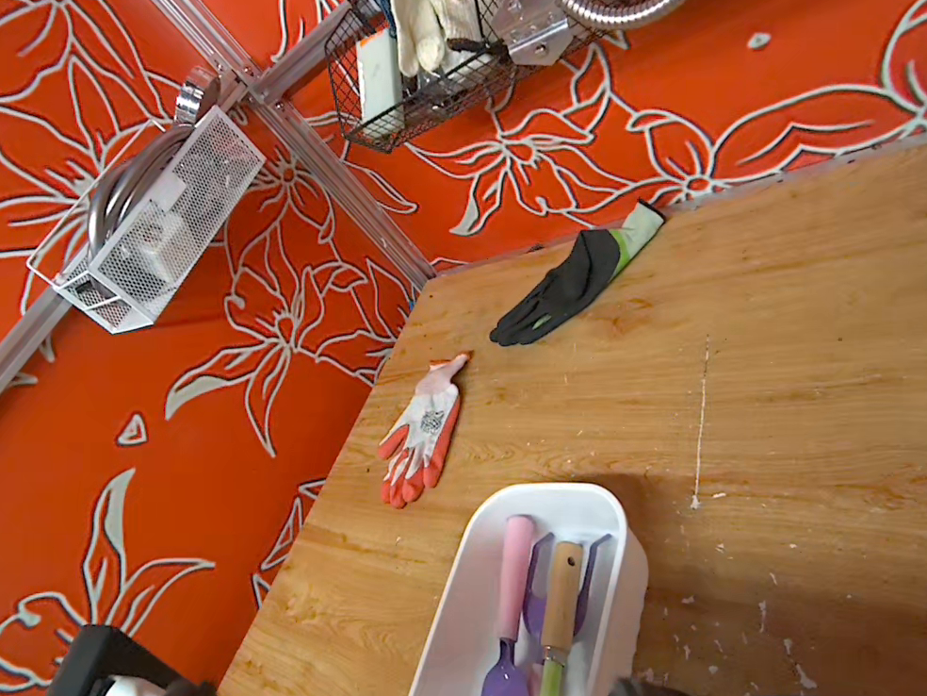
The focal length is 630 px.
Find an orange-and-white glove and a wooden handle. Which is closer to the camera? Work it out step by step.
Orange-and-white glove: at (416, 447), depth ≈ 79.6 cm
Wooden handle: at (567, 560), depth ≈ 51.8 cm
Comparison: 51.8 < 79.6
Closer: wooden handle
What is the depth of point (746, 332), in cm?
59.1
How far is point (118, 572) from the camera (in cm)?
78.1
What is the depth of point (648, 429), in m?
0.602
